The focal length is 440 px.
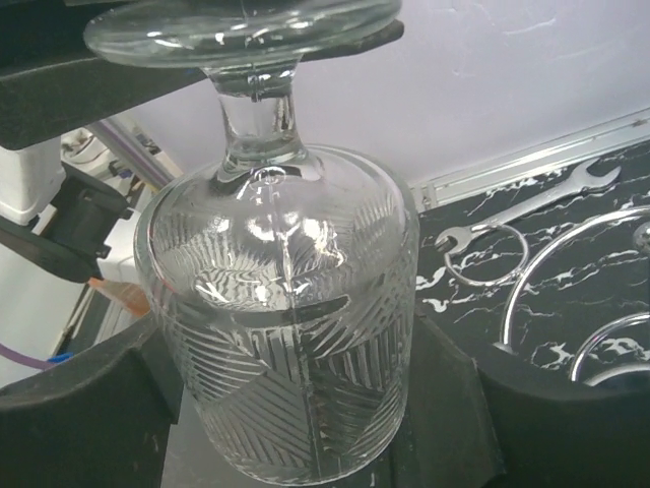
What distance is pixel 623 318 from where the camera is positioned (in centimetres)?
43.4

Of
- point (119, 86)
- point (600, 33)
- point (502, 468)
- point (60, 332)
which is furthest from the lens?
point (60, 332)

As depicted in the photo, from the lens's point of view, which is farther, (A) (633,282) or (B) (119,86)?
(A) (633,282)

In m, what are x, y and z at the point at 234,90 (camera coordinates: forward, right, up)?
(0.083, -0.017, 0.029)

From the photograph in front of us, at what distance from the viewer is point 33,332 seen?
6.674ft

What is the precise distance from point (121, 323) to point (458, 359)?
85.4 cm

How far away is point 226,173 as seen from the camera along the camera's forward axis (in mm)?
95

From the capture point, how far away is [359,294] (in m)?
0.089

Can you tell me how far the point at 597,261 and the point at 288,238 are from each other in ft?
1.619

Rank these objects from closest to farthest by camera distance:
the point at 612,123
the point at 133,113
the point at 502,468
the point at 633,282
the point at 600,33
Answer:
the point at 502,468, the point at 633,282, the point at 600,33, the point at 612,123, the point at 133,113

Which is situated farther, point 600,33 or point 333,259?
point 600,33

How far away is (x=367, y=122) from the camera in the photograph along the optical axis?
2.160 feet

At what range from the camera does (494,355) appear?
0.305ft

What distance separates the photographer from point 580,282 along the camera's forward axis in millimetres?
475

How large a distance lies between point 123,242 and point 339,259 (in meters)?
0.387

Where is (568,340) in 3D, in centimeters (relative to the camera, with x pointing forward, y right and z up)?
(44.5, 24.1, -9.6)

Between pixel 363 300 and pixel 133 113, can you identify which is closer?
pixel 363 300

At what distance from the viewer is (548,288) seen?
1.597ft

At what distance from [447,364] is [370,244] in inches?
1.31

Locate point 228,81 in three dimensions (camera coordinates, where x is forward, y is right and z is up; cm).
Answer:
(8.1, -1.8, 3.0)

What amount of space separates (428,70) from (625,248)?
12.56 inches

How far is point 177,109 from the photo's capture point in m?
0.642

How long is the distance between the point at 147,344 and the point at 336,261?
2.07 inches
